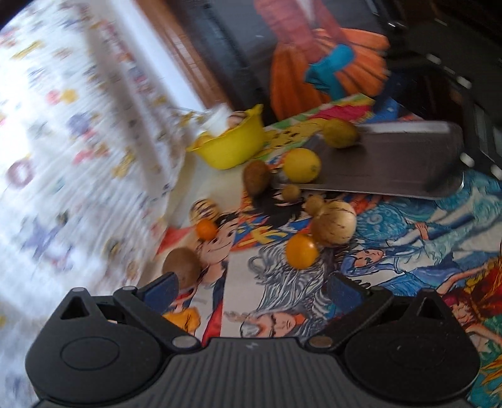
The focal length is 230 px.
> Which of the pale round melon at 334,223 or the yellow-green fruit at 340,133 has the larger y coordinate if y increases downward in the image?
the pale round melon
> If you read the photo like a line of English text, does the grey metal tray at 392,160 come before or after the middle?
after
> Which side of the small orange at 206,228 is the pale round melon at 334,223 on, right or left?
right
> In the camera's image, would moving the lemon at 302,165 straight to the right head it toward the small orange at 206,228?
no
